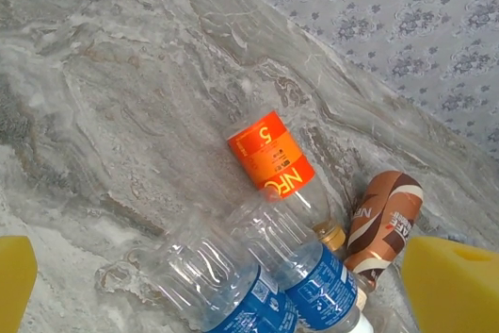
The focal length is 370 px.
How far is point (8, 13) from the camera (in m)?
0.35
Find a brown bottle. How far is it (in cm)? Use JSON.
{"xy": [384, 217], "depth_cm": 38.9}
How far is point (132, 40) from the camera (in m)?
0.41
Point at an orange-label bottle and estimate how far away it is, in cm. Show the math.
Position in the image: (274, 160)
Opposite edges: (250, 126), (293, 191)
Apparent size = √((293 - 250)² + (191 - 126)²) = 78 px
Physical size ≈ 7.4 cm
Distance = focal length · physical size / apparent size = 370 · 7.4 / 78 = 35.1 cm
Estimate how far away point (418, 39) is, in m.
0.55
